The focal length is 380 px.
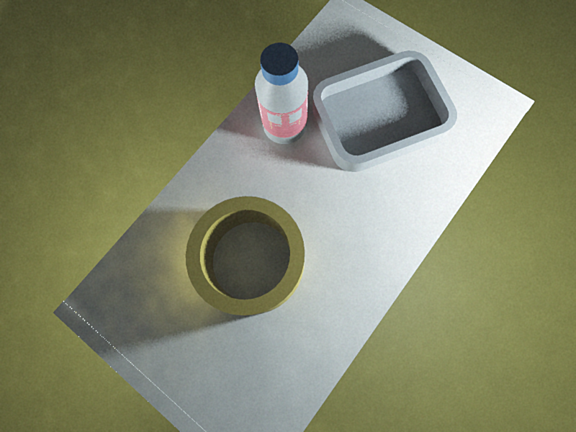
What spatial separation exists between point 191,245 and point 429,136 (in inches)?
9.64

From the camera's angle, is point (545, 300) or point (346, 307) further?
point (545, 300)

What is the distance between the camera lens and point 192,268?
315 millimetres

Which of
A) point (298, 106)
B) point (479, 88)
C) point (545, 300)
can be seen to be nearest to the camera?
point (298, 106)

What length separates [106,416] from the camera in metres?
0.725

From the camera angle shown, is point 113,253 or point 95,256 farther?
point 95,256

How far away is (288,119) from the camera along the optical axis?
0.342 m

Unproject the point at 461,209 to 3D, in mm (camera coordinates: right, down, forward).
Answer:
(367, -14, 800)

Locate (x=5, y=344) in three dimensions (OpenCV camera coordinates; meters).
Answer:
(-0.572, 0.260, 0.764)

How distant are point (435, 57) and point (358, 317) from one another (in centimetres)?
28.9

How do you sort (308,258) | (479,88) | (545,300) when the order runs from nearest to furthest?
1. (308,258)
2. (479,88)
3. (545,300)

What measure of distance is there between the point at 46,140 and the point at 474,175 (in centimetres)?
90.5

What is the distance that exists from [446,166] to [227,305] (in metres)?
0.252

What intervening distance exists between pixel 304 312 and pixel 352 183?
13.5cm

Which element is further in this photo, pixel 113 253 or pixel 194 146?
pixel 194 146

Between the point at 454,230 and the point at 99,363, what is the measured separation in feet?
2.523

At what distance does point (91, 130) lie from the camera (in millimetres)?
876

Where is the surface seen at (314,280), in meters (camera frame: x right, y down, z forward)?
(0.025, 0.061, 0.357)

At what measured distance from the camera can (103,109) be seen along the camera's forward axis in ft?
2.915

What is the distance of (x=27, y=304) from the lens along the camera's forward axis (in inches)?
30.79

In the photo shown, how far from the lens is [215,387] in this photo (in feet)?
1.105

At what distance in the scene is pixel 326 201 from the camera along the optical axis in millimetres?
375

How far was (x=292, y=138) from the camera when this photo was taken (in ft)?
1.256
